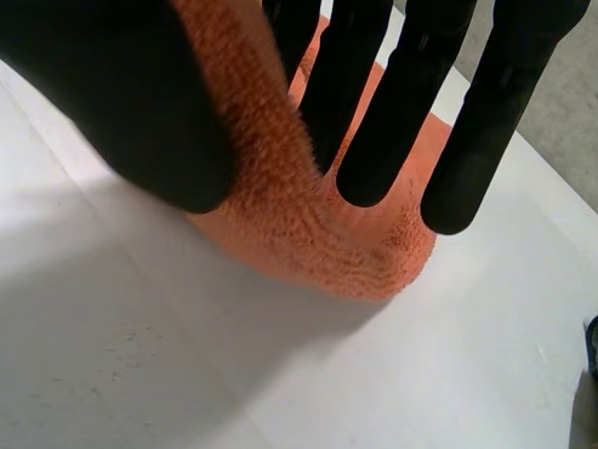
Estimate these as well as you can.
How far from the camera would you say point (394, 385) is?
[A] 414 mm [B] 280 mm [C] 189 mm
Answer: [C] 189 mm
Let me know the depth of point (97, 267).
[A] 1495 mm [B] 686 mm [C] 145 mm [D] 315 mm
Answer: [C] 145 mm
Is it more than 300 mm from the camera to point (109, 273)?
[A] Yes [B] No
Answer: [B] No
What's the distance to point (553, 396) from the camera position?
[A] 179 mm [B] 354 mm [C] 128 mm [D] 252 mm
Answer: [D] 252 mm
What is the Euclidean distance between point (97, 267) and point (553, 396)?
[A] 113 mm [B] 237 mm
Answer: [B] 237 mm
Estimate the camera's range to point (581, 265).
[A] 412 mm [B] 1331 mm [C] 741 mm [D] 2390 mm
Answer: [A] 412 mm
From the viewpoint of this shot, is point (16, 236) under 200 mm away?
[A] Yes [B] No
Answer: [A] Yes
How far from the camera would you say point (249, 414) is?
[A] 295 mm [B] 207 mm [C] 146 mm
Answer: [C] 146 mm
